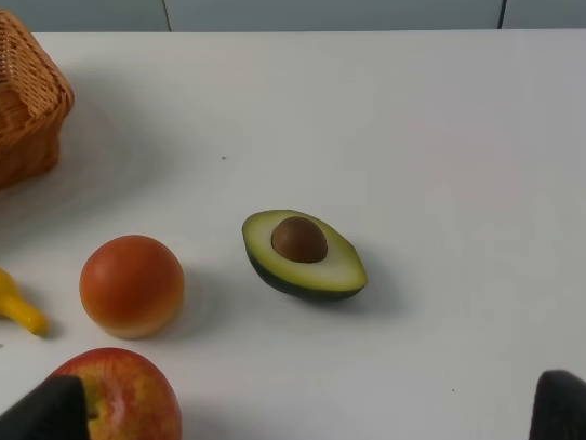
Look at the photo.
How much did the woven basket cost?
Can't tell from the photo
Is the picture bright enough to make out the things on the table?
Yes, it's well lit
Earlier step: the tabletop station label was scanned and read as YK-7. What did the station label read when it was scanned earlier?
YK-7
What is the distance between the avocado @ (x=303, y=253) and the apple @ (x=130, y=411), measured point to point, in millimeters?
152
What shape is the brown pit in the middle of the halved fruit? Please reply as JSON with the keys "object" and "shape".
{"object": "brown pit", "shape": "round"}
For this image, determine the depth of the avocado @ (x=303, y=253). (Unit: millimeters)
424
